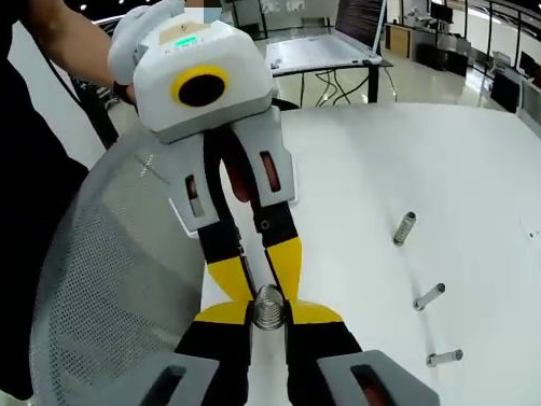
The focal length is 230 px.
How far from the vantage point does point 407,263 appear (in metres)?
0.253

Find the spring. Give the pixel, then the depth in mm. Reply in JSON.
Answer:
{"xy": [268, 311], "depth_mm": 113}

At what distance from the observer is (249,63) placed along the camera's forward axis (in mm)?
91

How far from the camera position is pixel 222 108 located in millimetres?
116

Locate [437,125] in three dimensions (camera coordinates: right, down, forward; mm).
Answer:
(434, -200, 453)

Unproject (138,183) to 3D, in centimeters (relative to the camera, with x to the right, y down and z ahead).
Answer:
(-20.8, -3.1, 31.7)

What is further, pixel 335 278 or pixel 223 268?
pixel 335 278

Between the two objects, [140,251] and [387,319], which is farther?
[140,251]

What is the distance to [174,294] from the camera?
0.342m

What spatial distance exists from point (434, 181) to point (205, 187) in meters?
0.394

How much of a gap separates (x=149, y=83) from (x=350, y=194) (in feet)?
1.064

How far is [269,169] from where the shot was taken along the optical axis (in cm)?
13.9

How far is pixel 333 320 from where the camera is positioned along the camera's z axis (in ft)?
0.276

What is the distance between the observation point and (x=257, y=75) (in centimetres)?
10.0

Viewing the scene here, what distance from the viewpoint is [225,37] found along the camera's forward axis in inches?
3.05

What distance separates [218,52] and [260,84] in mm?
33

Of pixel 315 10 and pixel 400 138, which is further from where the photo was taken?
pixel 315 10

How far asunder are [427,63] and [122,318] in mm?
5211
